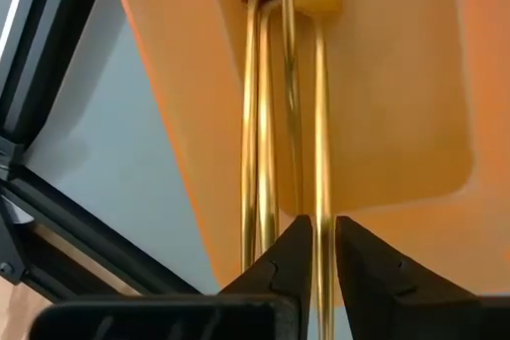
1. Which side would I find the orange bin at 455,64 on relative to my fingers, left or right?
I'd say right.
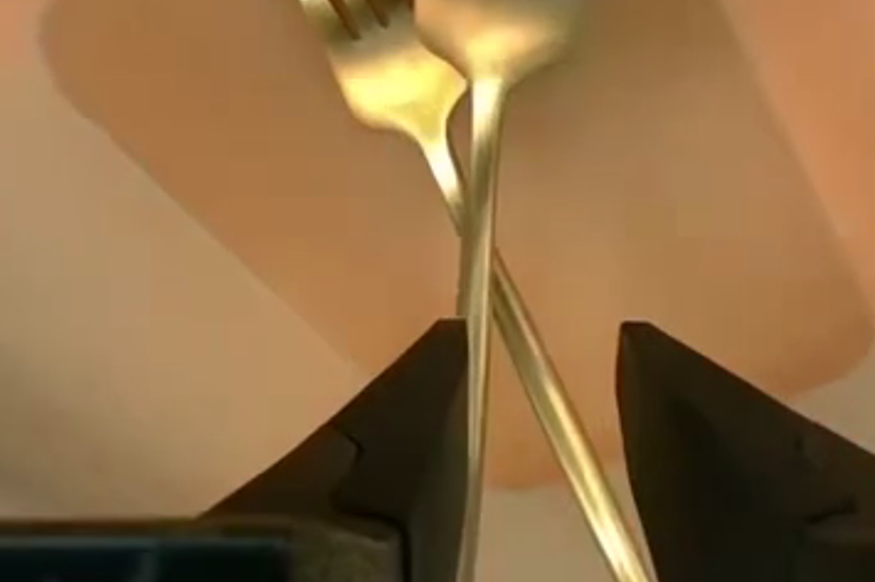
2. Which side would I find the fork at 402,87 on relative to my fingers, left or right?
I'd say left.
